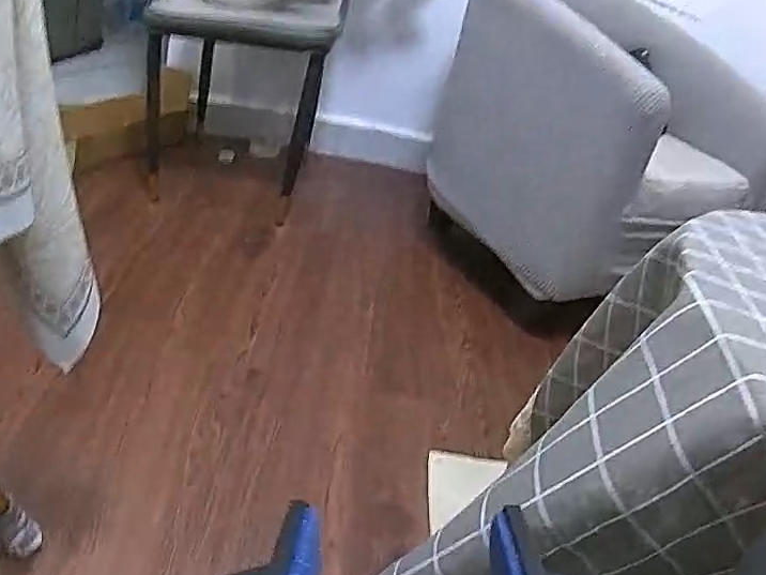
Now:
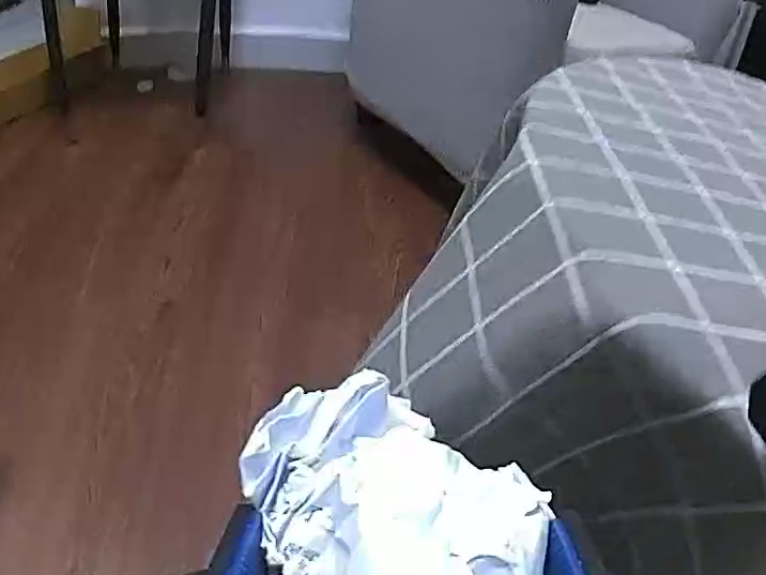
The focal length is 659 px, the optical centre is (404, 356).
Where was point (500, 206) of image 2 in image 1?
[675, 333]
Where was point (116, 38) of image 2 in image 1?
[203, 103]
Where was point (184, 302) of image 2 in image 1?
[268, 371]
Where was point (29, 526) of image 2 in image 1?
[109, 561]
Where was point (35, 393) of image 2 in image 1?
[120, 435]
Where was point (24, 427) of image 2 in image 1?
[107, 466]
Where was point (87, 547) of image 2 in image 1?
out of view
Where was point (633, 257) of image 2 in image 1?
out of view
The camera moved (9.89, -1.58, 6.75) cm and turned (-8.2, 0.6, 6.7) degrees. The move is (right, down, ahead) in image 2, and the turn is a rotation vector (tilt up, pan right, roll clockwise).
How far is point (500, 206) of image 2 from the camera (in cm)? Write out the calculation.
Match in image 1: (675, 333)
Lens distortion: too large to triangulate
Depth ≈ 25.6 cm
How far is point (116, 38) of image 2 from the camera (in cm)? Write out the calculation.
Match in image 1: (203, 103)
Lens distortion: too large to triangulate
Depth ≈ 142.1 cm
